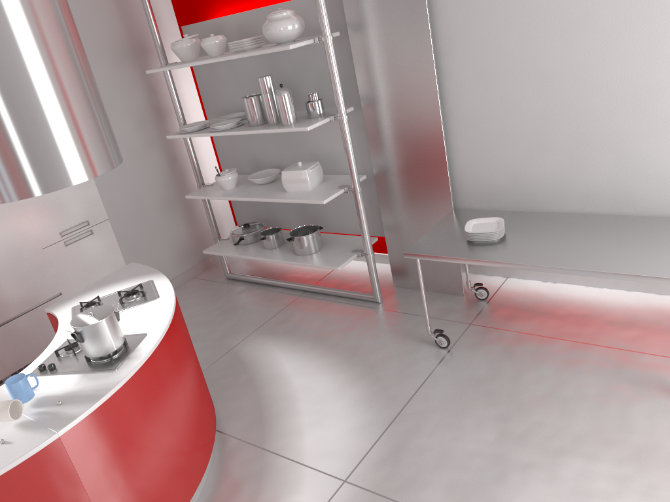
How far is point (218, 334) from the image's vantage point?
4461 mm

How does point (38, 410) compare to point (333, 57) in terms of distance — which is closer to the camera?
point (38, 410)

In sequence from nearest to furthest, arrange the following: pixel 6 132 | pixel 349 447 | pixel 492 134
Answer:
pixel 6 132 < pixel 349 447 < pixel 492 134

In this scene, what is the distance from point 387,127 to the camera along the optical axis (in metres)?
4.00

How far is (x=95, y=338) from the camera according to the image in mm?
2506

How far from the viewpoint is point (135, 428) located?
2.46 metres

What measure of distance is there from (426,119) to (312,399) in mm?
1927

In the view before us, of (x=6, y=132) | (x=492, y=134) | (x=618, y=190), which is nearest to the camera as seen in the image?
(x=6, y=132)

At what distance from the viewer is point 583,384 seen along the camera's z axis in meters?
3.13

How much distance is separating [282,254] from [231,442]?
5.54ft

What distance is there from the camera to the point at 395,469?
2.84m

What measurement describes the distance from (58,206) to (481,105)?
10.7 ft

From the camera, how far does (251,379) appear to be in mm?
3805

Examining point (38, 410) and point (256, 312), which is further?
point (256, 312)

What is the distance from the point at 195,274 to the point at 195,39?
2.25m

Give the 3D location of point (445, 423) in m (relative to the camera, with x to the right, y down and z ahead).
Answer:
(0.59, 0.91, 3.06)

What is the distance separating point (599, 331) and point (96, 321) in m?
2.83

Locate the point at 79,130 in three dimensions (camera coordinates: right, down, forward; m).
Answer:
(-1.05, -0.49, 2.38)

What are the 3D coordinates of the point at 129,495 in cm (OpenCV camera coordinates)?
(-86, 102, 243)

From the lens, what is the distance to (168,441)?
2.66 metres

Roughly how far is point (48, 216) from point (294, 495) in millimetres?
2981

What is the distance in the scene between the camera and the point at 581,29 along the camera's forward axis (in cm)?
311

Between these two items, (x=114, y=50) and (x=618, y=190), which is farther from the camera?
(x=114, y=50)
